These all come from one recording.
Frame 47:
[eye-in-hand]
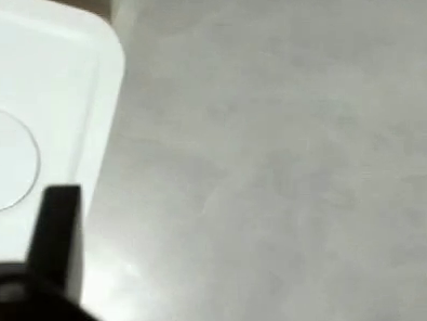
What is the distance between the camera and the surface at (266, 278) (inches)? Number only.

22.4

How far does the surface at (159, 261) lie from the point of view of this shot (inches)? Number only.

22.0

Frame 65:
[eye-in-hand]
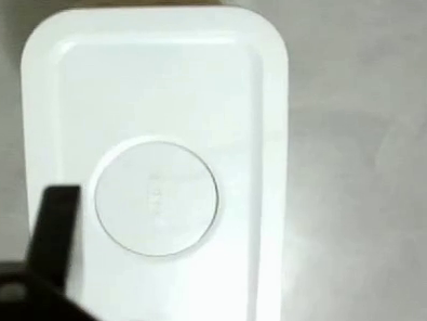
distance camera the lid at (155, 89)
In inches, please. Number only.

12.2

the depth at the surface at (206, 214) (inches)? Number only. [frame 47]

21.8

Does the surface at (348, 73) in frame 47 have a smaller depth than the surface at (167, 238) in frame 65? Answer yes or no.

No.

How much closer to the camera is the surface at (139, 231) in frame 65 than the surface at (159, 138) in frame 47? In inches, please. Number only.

8.1

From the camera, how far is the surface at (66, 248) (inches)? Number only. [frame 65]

5.0

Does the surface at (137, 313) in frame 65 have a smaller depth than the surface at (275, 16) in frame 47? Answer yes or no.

Yes.

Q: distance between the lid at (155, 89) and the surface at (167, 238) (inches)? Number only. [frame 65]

2.5

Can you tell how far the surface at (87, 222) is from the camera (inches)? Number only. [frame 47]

21.5

